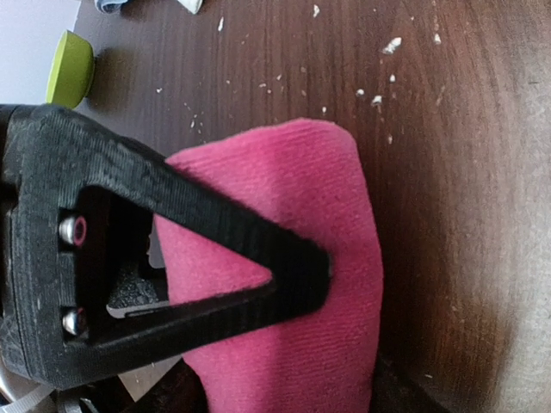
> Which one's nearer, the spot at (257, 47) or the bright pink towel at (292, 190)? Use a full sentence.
Comparing the spot at (257, 47) and the bright pink towel at (292, 190), the smaller distance from the camera belongs to the bright pink towel at (292, 190).
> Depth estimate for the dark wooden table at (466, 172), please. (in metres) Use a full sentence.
From the viewpoint of this photo, the dark wooden table at (466, 172) is 0.079 m away.
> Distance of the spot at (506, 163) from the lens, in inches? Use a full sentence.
Measured from the camera, the spot at (506, 163) is 2.8 in away.
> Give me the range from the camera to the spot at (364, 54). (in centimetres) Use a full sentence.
Relative to the camera, the spot at (364, 54) sits at a depth of 9.5 cm.
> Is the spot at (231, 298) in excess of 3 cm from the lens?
yes
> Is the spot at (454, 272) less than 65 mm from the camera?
no
